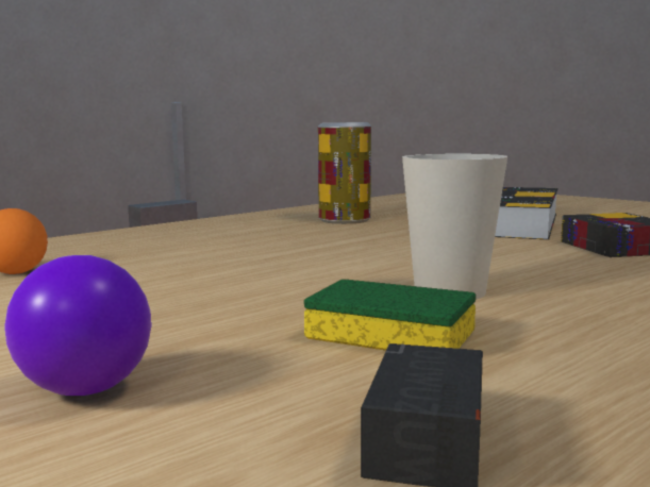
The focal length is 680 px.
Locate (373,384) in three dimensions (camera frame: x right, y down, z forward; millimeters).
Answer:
(19, 54, 258)

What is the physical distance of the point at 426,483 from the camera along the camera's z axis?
239mm

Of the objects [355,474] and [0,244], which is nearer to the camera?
[355,474]

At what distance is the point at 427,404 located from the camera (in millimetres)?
240

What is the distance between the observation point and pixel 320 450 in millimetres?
266

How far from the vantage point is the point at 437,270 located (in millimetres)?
479

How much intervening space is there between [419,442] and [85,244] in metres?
0.561

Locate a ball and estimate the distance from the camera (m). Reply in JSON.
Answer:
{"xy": [78, 325], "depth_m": 0.285}

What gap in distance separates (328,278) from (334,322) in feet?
0.542

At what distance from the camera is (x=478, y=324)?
1.403 feet

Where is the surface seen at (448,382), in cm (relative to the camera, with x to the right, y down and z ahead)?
(4.7, 5.3, 26.1)

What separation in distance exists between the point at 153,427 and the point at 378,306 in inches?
5.76

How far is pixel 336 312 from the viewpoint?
1.271 feet

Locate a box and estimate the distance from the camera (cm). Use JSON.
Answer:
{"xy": [423, 418], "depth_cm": 23.5}

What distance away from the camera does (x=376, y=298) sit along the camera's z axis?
0.397 meters

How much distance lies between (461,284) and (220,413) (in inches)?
9.21

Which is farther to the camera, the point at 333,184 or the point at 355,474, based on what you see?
the point at 333,184

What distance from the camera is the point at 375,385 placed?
0.257 m

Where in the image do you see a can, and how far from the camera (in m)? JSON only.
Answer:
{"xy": [345, 172], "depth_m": 0.818}
